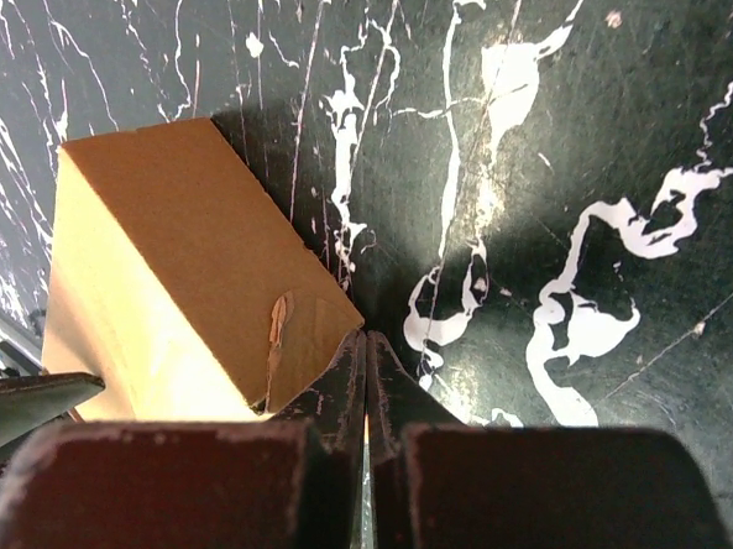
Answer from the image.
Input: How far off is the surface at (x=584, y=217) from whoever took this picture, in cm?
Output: Close to 10.8 cm.
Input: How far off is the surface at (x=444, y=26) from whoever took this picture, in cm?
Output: Close to 10.9 cm.
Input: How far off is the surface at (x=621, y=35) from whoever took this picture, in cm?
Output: Close to 9.0 cm.
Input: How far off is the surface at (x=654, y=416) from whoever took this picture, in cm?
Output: Close to 11.7 cm.
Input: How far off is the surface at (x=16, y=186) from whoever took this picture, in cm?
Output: Close to 31.0 cm.
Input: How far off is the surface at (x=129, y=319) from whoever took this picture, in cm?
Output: Close to 15.5 cm.
